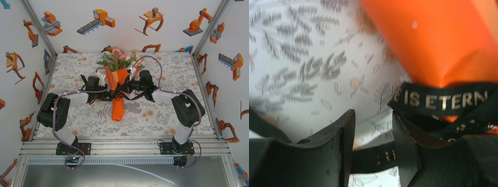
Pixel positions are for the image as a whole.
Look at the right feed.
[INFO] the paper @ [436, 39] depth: 0.09 m
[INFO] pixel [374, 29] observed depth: 0.15 m
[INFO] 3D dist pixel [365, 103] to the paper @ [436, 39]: 0.09 m
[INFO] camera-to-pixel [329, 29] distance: 0.14 m
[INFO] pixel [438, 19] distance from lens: 0.09 m
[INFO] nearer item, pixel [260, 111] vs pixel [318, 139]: pixel [318, 139]
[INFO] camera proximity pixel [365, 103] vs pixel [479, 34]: pixel [479, 34]
